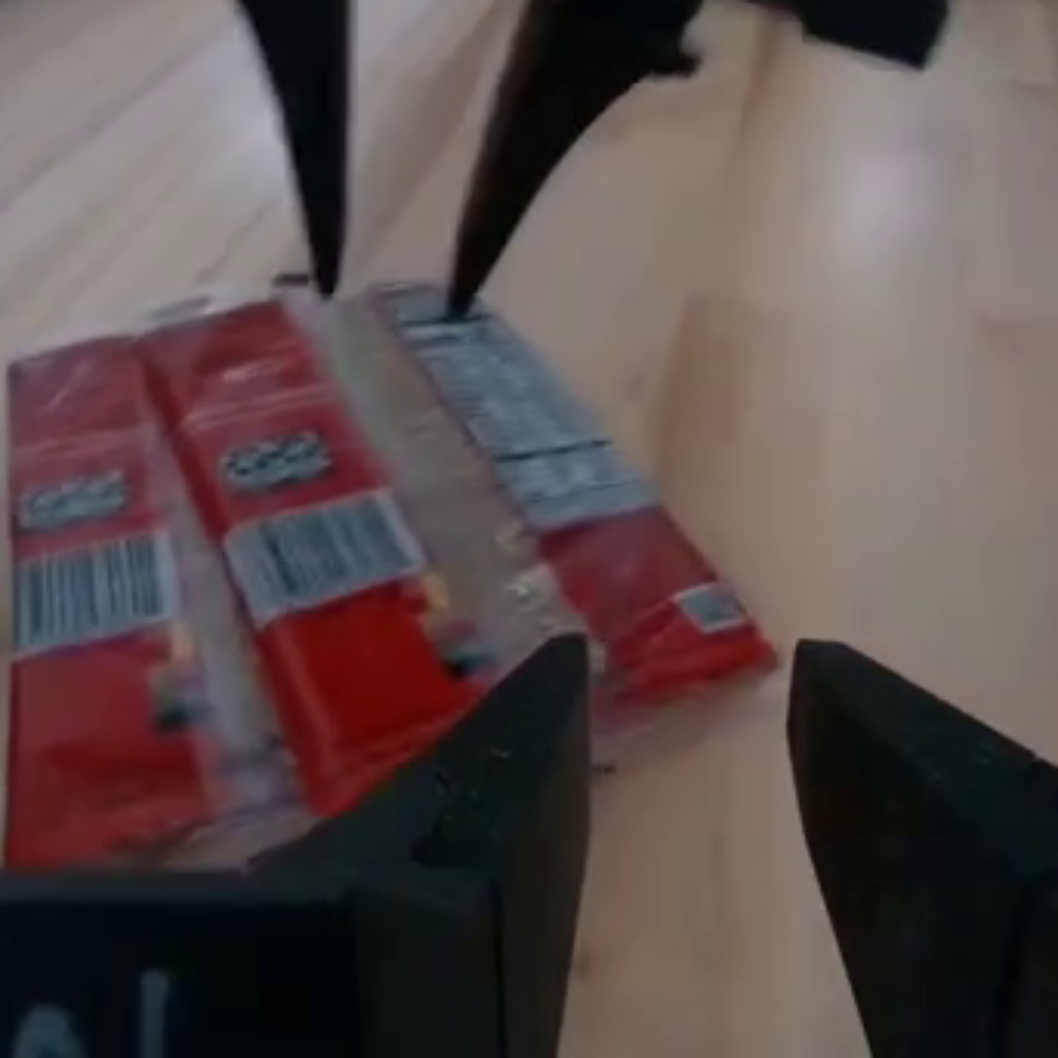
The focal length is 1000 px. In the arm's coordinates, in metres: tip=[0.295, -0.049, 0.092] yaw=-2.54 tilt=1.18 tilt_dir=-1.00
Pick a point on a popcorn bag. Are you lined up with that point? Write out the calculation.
Popcorn bag: pixel (334, 507)
Going straight down, the gripper lands at: (638, 1018)
Error right in the image ≈ -0.070 m
Error up in the image ≈ 0.104 m
Image right, in the arm's axes = (cos(yaw), sin(yaw)) = (cos(-2.54), sin(-2.54)) = (-0.824, -0.566)
Image up, in the arm's axes = (-sin(yaw), cos(yaw)) = (0.566, -0.824)
Move = error right × image right + error up × image up = -0.070 × (-0.824, -0.566) + 0.104 × (0.566, -0.824) = (0.117, -0.046) m
Target = tip + move = (0.295, -0.049) + (0.117, -0.046) = (0.412, -0.095) m
Distance to move = √(0.117² + (-0.046)²) = 0.126 m
Lined up (within 0.02 m)? 0.126 ≥ 0.02, so no
